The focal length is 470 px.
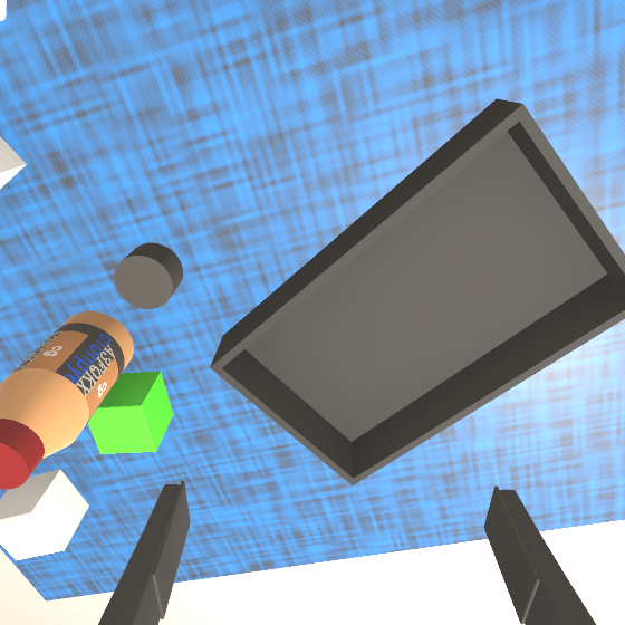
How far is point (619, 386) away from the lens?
296 millimetres

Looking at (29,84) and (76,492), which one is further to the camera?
(76,492)

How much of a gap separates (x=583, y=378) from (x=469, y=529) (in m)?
0.152

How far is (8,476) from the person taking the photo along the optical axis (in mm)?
207

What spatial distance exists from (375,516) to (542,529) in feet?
0.423

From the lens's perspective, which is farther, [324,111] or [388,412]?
[388,412]

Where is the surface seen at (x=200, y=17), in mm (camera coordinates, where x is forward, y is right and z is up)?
(212, -51, 134)

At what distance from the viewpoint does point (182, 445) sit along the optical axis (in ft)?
1.093

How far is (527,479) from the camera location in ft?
1.101

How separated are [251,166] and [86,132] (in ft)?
0.278

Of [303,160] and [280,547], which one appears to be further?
[280,547]

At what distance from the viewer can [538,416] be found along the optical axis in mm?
309

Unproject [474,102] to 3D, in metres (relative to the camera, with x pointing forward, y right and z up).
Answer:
(0.224, 0.078, 0.101)

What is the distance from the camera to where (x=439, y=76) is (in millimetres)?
219

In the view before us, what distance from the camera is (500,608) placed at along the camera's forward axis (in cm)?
145.5

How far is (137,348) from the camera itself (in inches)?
11.66

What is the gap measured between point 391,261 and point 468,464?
0.550 feet
